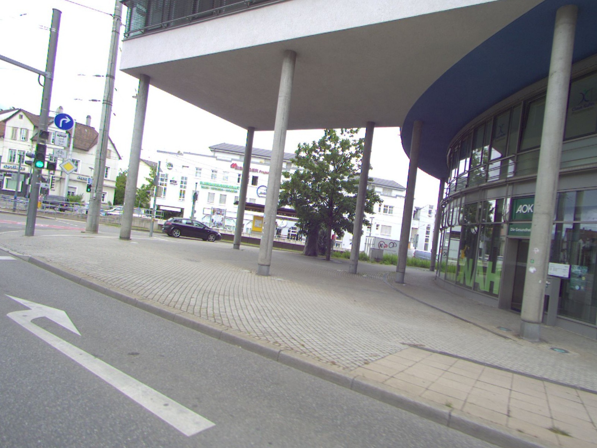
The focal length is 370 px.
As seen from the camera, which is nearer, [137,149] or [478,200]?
[478,200]

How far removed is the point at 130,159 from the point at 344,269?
11.1 metres

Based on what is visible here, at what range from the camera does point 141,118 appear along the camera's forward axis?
1596 cm

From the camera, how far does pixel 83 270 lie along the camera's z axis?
8.39m

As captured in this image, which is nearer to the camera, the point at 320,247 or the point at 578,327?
the point at 578,327

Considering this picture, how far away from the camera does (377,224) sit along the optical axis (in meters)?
60.2

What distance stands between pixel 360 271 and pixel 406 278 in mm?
2392

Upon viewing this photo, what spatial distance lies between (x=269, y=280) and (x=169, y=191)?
156 ft

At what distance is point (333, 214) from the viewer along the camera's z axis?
88.0 ft

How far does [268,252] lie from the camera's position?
460 inches

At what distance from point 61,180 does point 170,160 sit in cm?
1604

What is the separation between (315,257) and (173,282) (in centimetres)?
1817

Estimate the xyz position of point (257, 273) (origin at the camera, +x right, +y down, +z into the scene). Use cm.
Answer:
(-132, 154, 1208)

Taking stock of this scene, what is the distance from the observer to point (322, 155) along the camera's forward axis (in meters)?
25.2

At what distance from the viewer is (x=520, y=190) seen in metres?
11.2

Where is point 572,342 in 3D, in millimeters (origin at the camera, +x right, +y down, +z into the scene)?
(6120, 2548, 7764)

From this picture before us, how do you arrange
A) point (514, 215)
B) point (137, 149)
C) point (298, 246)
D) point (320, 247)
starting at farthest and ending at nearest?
point (298, 246) > point (320, 247) > point (137, 149) > point (514, 215)

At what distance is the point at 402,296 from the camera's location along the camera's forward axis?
12.0 meters

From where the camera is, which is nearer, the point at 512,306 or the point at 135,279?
the point at 135,279

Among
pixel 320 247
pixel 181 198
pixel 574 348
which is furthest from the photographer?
pixel 181 198

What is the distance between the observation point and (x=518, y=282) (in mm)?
12987

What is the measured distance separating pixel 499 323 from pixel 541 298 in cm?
171

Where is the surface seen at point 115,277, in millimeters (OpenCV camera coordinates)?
(-3790, 1080, 7913)
